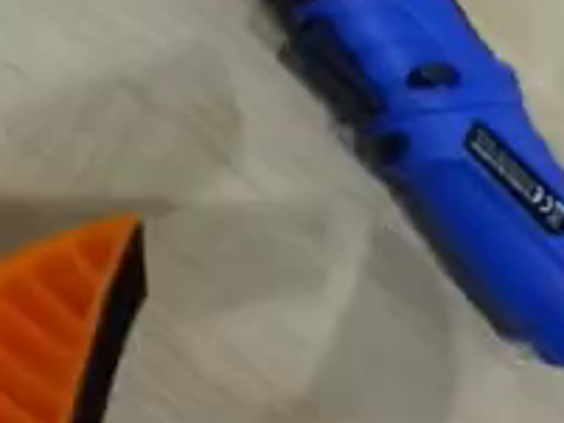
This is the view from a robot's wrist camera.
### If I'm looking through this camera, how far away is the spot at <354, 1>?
30.1 centimetres

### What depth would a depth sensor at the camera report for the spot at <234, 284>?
32.3 centimetres

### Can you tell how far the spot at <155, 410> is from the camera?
31.3 centimetres

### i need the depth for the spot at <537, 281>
31.5 centimetres

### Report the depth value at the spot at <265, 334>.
32.6 centimetres

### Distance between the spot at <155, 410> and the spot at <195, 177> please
7.2 centimetres

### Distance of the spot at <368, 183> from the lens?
34.0 centimetres

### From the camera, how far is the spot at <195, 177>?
31.8 centimetres

